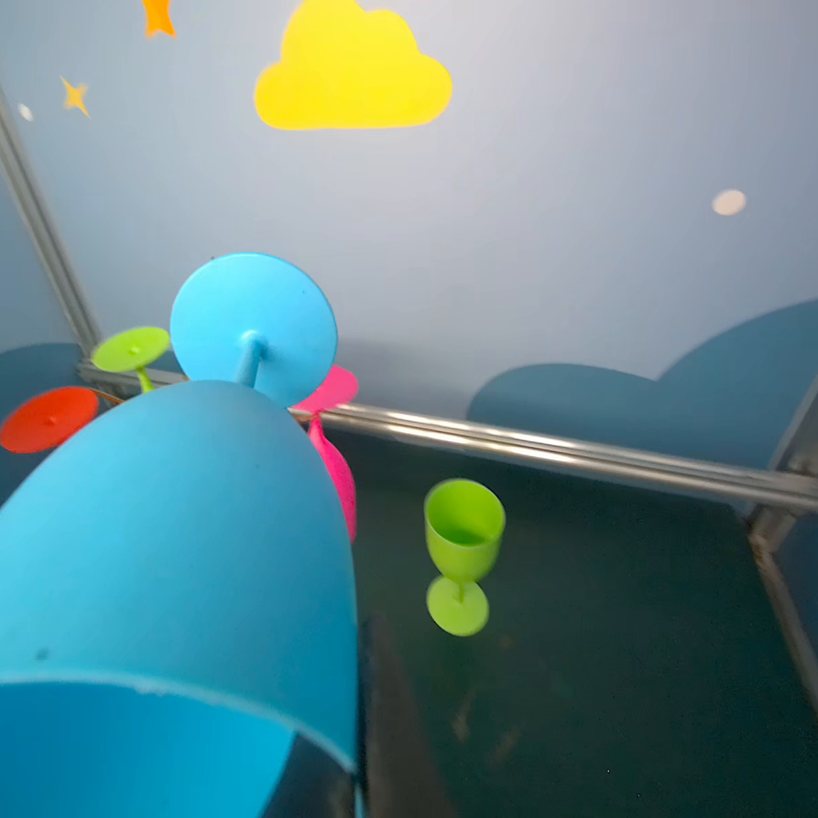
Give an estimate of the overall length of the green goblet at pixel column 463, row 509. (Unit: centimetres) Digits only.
18.9
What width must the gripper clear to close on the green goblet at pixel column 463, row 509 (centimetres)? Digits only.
6.6
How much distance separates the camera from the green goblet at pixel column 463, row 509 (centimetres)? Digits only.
53.6
